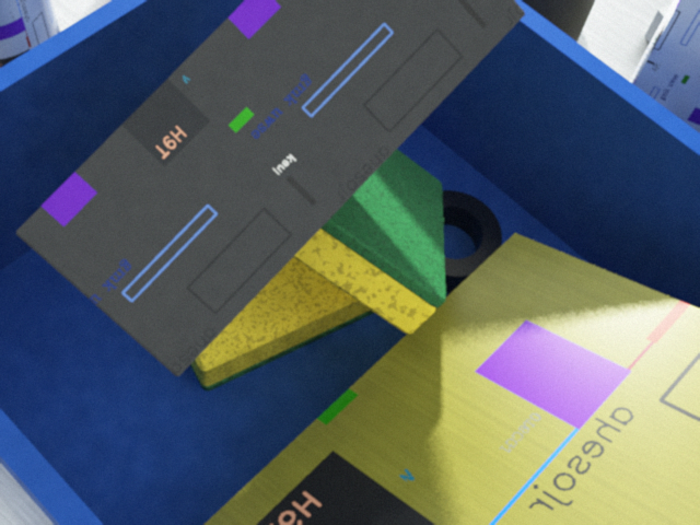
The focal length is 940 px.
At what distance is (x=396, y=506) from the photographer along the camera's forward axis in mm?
358

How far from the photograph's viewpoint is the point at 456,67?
1.074 feet

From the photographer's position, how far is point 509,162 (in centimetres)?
50.8

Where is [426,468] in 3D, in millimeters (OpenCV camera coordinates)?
(30, 81, 368)

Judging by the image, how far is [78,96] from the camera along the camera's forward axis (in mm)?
429

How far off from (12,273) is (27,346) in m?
0.042

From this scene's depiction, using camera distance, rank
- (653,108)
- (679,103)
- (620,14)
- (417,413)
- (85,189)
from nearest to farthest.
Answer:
(85,189)
(417,413)
(653,108)
(679,103)
(620,14)

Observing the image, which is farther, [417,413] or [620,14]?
[620,14]

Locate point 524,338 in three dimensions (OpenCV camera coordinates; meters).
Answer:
(0.075, 0.033, 0.404)

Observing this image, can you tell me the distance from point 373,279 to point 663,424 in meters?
0.126

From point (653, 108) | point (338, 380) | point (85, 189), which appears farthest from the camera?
point (338, 380)

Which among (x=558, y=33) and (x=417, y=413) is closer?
(x=417, y=413)

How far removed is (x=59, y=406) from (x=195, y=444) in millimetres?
68

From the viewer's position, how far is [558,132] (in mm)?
463

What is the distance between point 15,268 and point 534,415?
10.72 inches

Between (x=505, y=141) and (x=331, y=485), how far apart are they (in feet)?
0.712

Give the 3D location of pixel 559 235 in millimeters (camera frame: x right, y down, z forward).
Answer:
(115, -15, 516)

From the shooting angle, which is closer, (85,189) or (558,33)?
(85,189)

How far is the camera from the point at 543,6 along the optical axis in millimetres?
530

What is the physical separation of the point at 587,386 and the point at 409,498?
0.085 metres

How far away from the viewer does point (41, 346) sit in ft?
1.509

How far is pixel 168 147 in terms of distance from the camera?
30.9cm

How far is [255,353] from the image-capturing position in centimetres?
44.6
